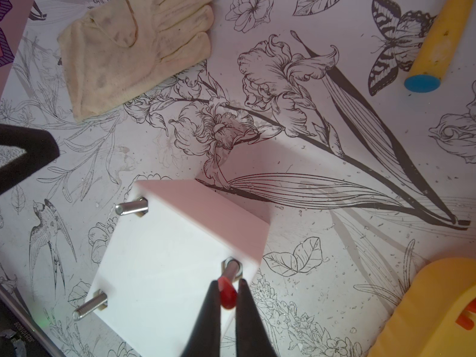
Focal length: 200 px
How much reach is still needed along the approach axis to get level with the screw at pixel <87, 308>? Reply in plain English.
About 0.029 metres, forward only.
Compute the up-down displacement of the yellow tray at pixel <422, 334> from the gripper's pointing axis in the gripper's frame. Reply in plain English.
About 0.078 metres down.
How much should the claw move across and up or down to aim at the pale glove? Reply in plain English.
Translate 0.130 metres to the left and 0.118 metres up.
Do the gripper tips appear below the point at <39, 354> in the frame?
No.
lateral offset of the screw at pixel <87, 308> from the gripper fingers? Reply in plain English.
0.103 metres to the left or so.
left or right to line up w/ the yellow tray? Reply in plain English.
I'd say right.
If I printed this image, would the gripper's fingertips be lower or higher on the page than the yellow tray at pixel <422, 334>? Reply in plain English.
In the image, the gripper's fingertips appear higher than the yellow tray at pixel <422, 334>.
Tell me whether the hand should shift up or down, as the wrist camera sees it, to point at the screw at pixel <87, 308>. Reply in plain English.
That's a move down.
